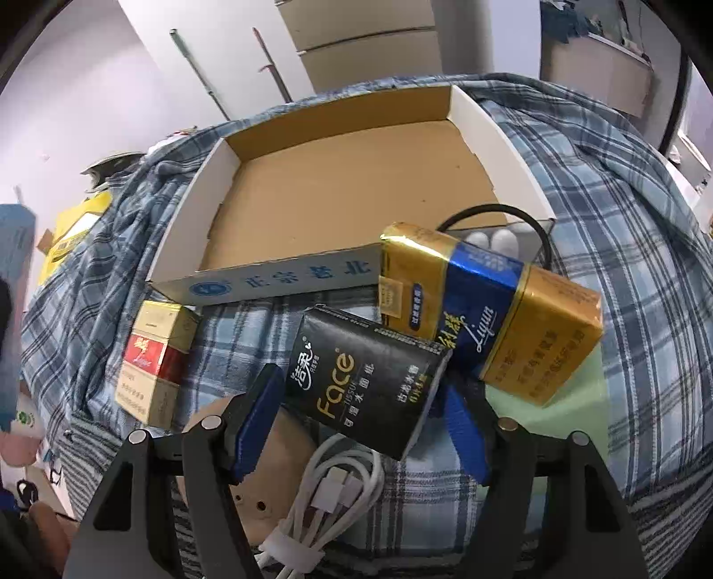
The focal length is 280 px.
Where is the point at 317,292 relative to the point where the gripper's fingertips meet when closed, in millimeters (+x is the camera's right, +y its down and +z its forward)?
(-23, -39, 31)

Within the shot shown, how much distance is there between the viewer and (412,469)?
10.7 centimetres

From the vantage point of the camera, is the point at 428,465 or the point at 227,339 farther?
the point at 227,339

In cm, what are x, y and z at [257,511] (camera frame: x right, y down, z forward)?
(-4.5, 9.8, 9.1)

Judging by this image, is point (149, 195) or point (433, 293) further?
point (149, 195)

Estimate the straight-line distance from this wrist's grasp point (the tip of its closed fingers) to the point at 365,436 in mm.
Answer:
38

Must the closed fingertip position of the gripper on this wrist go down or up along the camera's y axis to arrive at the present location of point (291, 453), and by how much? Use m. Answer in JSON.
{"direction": "down", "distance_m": 0.034}

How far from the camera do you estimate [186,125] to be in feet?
6.893

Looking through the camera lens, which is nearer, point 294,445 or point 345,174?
point 294,445

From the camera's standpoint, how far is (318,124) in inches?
9.00

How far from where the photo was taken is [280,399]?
10.3 cm

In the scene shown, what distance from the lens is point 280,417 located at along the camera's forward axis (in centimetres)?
11.7

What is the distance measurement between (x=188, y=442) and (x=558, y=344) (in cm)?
12.4

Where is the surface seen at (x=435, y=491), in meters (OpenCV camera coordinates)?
(0.037, 0.089, 0.099)

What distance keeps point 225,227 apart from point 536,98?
343mm

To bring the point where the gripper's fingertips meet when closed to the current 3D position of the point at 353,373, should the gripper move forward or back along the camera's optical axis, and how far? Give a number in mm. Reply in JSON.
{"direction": "back", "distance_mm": 32}

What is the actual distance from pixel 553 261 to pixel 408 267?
110mm

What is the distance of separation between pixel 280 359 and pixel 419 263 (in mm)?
97

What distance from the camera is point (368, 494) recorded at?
9.7 centimetres

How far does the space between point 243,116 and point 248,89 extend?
7.72 inches

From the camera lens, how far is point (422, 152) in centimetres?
20.0

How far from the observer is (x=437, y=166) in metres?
0.189

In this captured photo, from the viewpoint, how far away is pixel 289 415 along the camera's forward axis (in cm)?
12.1

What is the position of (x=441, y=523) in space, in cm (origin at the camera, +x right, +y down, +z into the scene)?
(4.0, 10.5, 9.0)

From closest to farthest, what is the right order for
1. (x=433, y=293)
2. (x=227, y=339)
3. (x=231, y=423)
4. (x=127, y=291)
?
(x=231, y=423)
(x=433, y=293)
(x=227, y=339)
(x=127, y=291)

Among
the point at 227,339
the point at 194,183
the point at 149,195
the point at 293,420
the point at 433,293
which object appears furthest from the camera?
the point at 149,195

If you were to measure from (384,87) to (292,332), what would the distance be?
0.314 metres
